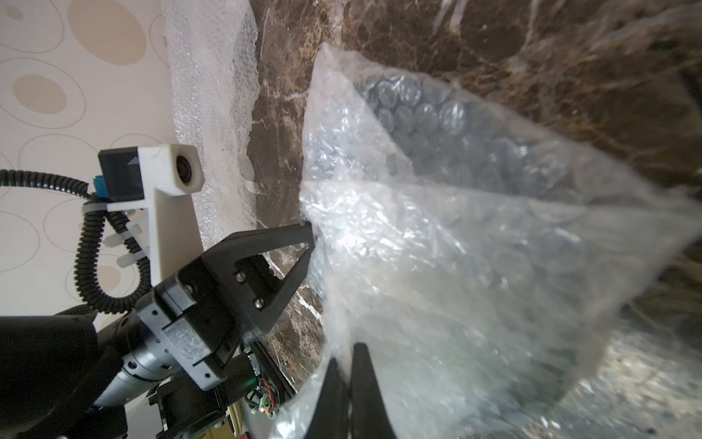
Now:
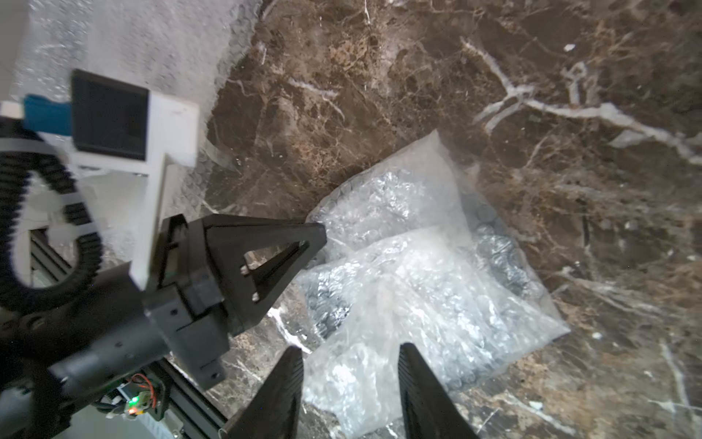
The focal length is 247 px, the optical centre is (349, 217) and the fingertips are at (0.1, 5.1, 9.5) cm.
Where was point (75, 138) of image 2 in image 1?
[109, 194]
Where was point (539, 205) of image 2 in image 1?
[571, 94]
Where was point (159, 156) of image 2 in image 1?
[151, 191]
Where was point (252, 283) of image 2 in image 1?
[250, 290]
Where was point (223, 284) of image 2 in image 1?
[217, 291]
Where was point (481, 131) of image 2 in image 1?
[447, 35]
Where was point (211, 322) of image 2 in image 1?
[188, 323]
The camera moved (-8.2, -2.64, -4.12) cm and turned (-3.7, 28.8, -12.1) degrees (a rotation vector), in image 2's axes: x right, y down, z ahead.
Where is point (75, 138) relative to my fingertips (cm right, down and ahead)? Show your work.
Same point in image 1: (109, 194)
Lens distortion: small
Corrected for the turn = (109, 194) rotated by (3.7, -28.8, 12.1) degrees = (-436, -18)
Shift in x = -436 − 75 = -511 px
Pixels from centre = -436 − 349 = -785 px
Depth = (focal length × move right − pixels from centre × move ahead) / shift = (247 × (-8.2) − (-785) × (-4.12)) / (-511) = (-2025.4 − 3234.2) / (-511) = -5259.6 / (-511) = 10.3 cm
Right of the camera ≈ -11.5 cm
Down from the camera ≈ -3.1 cm
From the fingertips = (right, down, depth) − fingertips = (-11.5, -3.1, 10.3) − (0.1, 5.1, 9.5) = (-11.6, -8.2, 0.8) cm
Between the fingers? no
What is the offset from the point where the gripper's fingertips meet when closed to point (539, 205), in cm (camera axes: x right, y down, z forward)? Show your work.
Same point in image 1: (571, 94)
Lens distortion: small
Corrected for the turn = (571, 94) rotated by (3.7, -28.8, 12.1) degrees = (426, 135)
Shift in x = 426 − 539 = -113 px
Pixels from centre = 426 − 349 = 77 px
Depth = (focal length × move right − pixels from centre × move ahead) / shift = (247 × (-8.2) − 77 × (-4.12)) / (-113) = (-2025.4 − (-317.24)) / (-113) = -1708.16 / (-113) = 15.1 cm
Right of the camera = (x − centre x) × depth / focal length = (539 − 349) × 15.1 / 247 = 11.6 cm
Down from the camera = (y − centre y) × depth / focal length = (205 − 217) × 15.1 / 247 = -0.7 cm
From the fingertips = (right, down, depth) − fingertips = (11.6, -0.7, 15.1) − (0.1, 5.1, 9.5) = (11.5, -5.8, 5.6) cm
Between the fingers? no
